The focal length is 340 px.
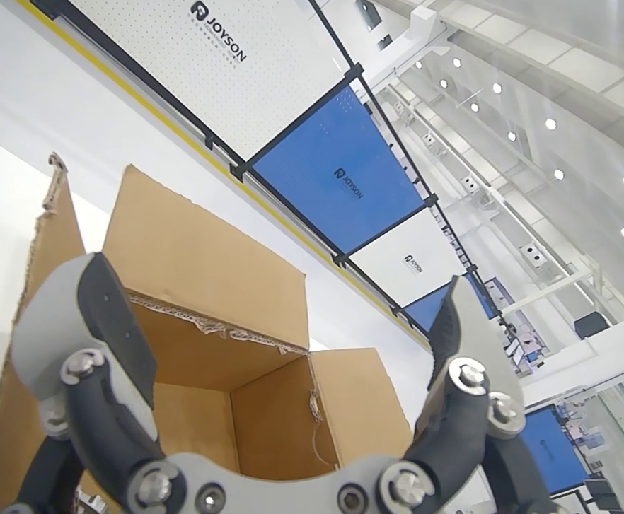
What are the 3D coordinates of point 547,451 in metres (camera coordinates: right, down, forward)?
(3.307, 2.741, 4.755)

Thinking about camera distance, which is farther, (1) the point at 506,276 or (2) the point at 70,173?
(1) the point at 506,276

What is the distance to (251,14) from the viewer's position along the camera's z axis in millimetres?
1930

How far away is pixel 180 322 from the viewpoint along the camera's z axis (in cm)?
32.2

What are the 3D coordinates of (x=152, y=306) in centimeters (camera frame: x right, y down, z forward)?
(-14.2, 4.4, 28.9)

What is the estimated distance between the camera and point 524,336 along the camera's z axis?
585.8 cm

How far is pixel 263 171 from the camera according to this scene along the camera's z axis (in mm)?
2697

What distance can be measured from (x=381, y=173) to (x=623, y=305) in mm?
6028

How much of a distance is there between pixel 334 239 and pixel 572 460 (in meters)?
4.525

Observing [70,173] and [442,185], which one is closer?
[70,173]

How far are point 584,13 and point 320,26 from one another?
4.978 m

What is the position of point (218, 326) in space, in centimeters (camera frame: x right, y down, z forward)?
(-9.8, 7.4, 35.1)

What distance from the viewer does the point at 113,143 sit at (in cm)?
158.1

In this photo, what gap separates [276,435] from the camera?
441 mm

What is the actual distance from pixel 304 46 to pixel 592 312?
21.943ft

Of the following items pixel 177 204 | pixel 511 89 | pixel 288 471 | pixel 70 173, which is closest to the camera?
pixel 177 204

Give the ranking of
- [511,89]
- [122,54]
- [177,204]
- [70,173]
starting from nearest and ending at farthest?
[177,204] → [70,173] → [122,54] → [511,89]

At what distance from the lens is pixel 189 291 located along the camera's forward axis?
0.328 metres

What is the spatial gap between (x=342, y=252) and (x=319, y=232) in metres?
0.400

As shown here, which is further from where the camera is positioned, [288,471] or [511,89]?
[511,89]

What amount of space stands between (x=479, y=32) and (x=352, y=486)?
765.7cm

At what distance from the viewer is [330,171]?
280.7 centimetres

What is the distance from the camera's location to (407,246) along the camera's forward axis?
361.2 centimetres
